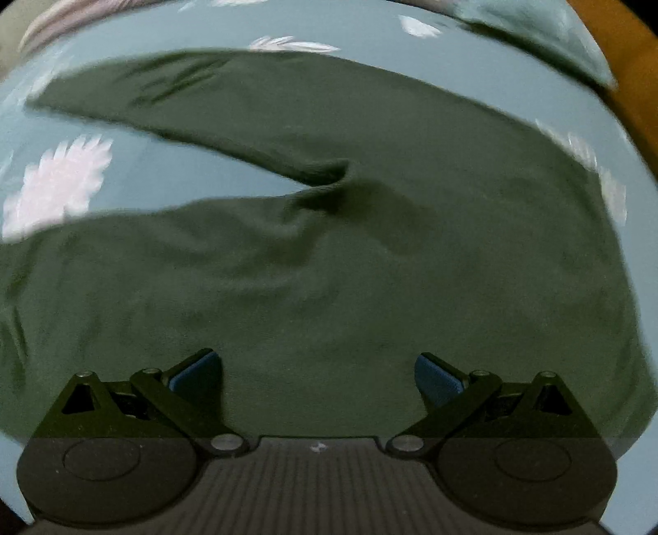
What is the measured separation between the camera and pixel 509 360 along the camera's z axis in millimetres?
142

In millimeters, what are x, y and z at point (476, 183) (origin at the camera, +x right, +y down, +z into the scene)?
(113, -72, 193)

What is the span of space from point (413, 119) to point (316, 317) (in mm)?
190

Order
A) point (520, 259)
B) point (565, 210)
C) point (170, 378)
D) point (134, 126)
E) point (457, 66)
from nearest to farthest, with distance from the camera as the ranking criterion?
point (170, 378) → point (520, 259) → point (565, 210) → point (134, 126) → point (457, 66)

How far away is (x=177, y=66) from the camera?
0.854 ft

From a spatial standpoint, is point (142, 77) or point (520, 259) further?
point (142, 77)

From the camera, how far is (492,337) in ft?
0.483

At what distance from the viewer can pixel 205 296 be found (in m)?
0.150

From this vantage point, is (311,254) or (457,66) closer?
(311,254)

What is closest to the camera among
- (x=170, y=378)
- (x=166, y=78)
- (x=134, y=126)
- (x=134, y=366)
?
(x=170, y=378)

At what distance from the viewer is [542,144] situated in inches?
9.05

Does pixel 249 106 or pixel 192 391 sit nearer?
pixel 192 391

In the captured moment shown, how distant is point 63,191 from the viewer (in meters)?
0.185

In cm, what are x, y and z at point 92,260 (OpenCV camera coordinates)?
(-14.0, -1.4, 15.2)

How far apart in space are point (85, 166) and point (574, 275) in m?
0.402

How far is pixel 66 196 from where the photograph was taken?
0.600 feet

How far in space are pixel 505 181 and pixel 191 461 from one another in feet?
0.829

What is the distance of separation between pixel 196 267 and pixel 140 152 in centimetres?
13.4

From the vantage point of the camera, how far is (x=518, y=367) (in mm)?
140

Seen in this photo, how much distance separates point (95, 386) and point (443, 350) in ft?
0.493

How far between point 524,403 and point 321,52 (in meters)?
0.378

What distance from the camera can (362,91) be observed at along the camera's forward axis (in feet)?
0.787

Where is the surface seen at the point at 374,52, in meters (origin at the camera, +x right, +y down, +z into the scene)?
(0.067, -0.285, 0.296)
